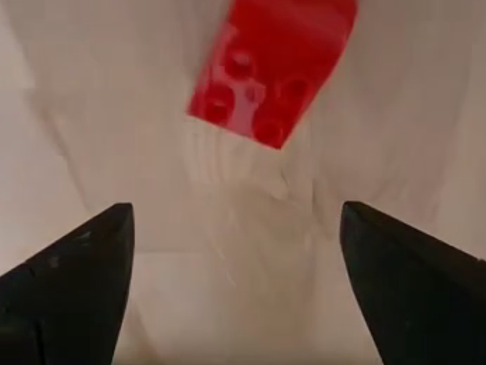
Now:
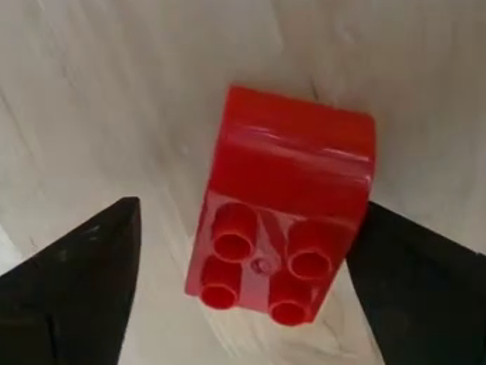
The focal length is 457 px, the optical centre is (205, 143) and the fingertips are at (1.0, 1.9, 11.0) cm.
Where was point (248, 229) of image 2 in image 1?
[250, 60]
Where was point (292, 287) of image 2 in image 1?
[273, 115]
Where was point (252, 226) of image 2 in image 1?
[252, 59]
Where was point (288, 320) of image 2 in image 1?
[265, 139]
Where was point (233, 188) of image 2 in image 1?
[243, 26]
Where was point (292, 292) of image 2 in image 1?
[273, 115]
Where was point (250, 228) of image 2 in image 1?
[251, 59]
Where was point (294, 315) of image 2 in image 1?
[271, 134]
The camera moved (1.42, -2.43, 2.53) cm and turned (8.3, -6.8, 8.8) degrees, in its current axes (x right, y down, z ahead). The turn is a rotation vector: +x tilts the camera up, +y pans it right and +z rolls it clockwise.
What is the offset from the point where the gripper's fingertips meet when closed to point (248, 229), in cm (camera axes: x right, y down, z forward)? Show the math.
Same point in image 1: (250, 60)
Lens distortion: small
Corrected for the turn = (250, 60) rotated by (-8.3, 6.8, -8.8) degrees = (296, 116)
Disparity in y = 116 - 229 = -113 px
Pixels from centre = 116 - 143 = -27 px
Depth = (focal length * move down - pixels from centre * move ahead) / disparity = (457 * (-2.43) - (-27) * 2.53) / (-113) = (-1110.51 - (-68.31)) / (-113) = -1042.2 / (-113) = 9.2 cm
Right of the camera = (x - centre x) * depth / focal length = (248 - 205) * 9.2 / 457 = 0.9 cm
Down from the camera = (y - centre y) * depth / focal length = (229 - 143) * 9.2 / 457 = 1.7 cm
From the fingertips = (right, down, depth) - fingertips = (0.9, 1.7, 9.2) - (1.0, 1.9, 11.0) = (-0.1, -0.2, -1.8) cm
If I closed now, would that point be between the fingertips? yes
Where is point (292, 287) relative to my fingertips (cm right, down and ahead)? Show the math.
Same point in image 1: (273, 115)
Lens distortion: small
Corrected for the turn = (273, 115) rotated by (-8.3, 6.8, -8.8) degrees = (329, 167)
Disparity in y = 167 - 287 = -120 px
Pixels from centre = 167 - 143 = 24 px
Depth = (focal length * move down - pixels from centre * move ahead) / disparity = (457 * (-2.43) - 24 * 2.53) / (-120) = (-1110.51 - 60.72) / (-120) = -1171.23 / (-120) = 9.8 cm
Right of the camera = (x - centre x) * depth / focal length = (292 - 205) * 9.8 / 457 = 1.9 cm
Down from the camera = (y - centre y) * depth / focal length = (287 - 143) * 9.8 / 457 = 3.1 cm
From the fingertips = (right, down, depth) - fingertips = (1.9, 3.1, 9.8) - (1.0, 1.9, 11.0) = (0.9, 1.2, -1.2) cm
If I closed now, would that point be between the fingertips? yes
